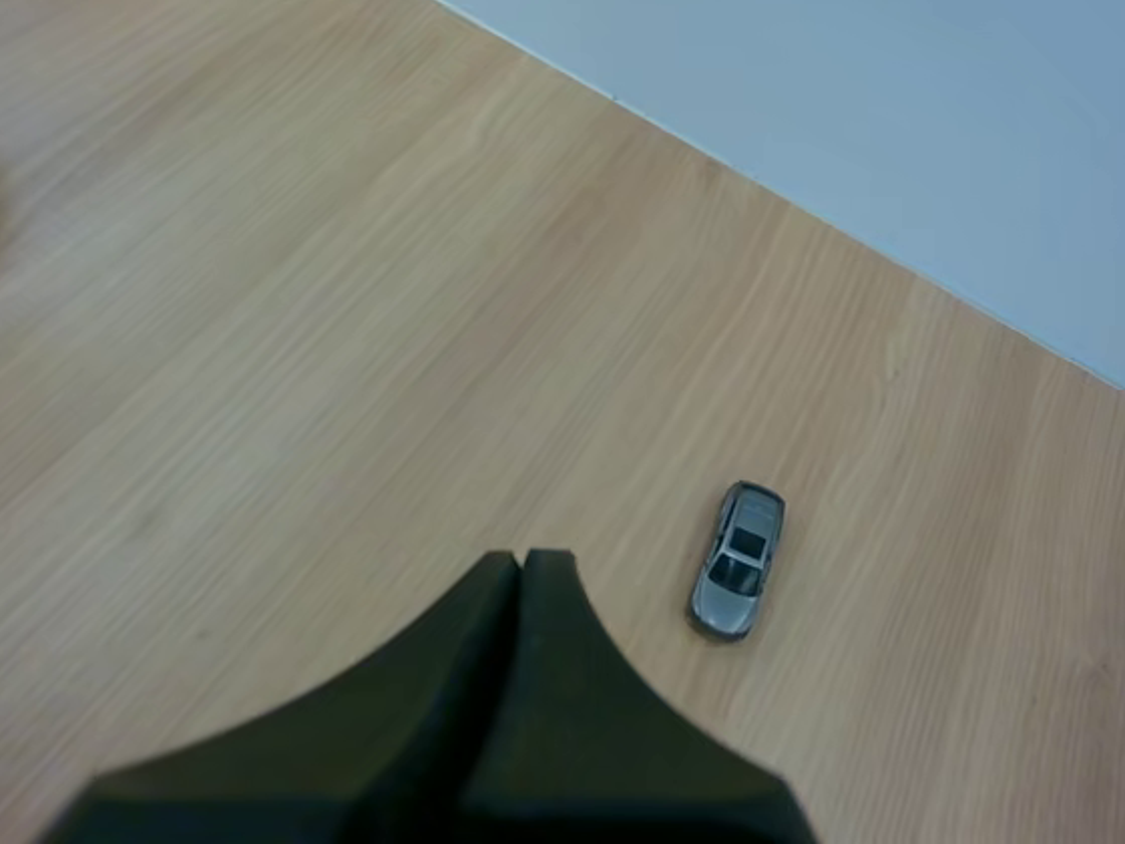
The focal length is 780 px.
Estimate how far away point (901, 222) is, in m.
0.42
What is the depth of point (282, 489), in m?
0.30
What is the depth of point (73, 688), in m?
0.26
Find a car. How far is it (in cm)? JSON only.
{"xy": [724, 597], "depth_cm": 30.7}
